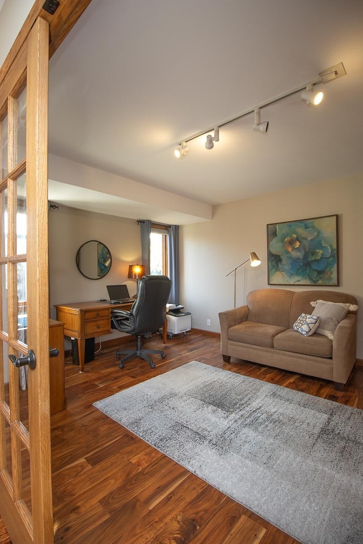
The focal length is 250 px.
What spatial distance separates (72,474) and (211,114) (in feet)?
8.81

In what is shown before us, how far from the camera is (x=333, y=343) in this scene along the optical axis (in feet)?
8.71

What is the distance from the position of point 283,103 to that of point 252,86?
316mm

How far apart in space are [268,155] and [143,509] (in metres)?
3.06

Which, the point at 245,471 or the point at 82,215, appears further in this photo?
the point at 82,215

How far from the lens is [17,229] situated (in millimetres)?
1038

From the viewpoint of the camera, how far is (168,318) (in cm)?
470

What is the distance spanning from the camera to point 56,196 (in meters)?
3.20

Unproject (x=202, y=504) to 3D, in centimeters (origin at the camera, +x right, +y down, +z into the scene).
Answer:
(11, 125, 136)

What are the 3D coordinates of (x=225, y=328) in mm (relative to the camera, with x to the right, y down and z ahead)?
(611, 784, 3518)

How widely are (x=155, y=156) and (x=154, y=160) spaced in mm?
85

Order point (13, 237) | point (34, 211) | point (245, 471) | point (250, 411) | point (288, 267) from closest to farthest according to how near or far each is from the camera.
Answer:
point (34, 211)
point (13, 237)
point (245, 471)
point (250, 411)
point (288, 267)

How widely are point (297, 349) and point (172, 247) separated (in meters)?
3.13

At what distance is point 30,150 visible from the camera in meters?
0.86

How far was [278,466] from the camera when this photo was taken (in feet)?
5.31

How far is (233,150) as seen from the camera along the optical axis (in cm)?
257

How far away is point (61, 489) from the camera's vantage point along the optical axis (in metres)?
1.45

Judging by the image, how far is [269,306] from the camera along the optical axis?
12.3ft

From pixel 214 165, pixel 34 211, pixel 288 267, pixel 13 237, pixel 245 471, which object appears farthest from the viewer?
pixel 288 267

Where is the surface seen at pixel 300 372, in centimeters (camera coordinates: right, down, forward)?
(137, 116, 292)

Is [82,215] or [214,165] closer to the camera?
[214,165]

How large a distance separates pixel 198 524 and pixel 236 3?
8.20ft

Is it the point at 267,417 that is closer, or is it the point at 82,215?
the point at 267,417
